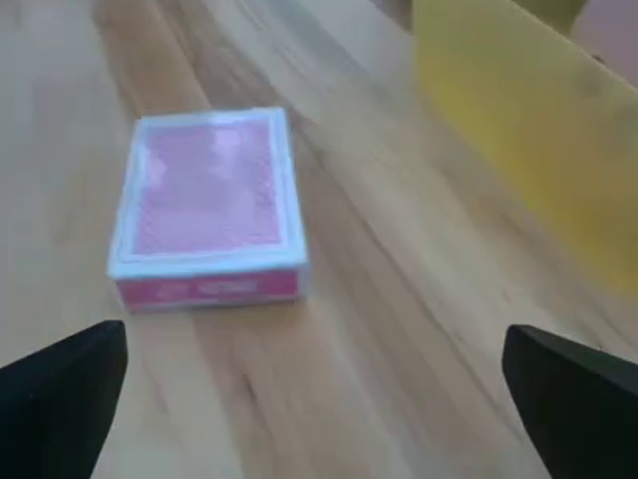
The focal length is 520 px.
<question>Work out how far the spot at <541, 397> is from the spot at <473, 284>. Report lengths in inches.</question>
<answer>~3.7 inches</answer>
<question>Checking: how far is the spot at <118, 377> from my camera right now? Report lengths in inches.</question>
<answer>Somewhere near 4.0 inches.</answer>
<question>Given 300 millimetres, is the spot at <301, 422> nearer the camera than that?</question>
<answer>Yes.</answer>
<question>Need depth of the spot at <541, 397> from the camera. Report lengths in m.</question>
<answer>The camera is 0.098 metres from the spot at <541, 397>.</answer>
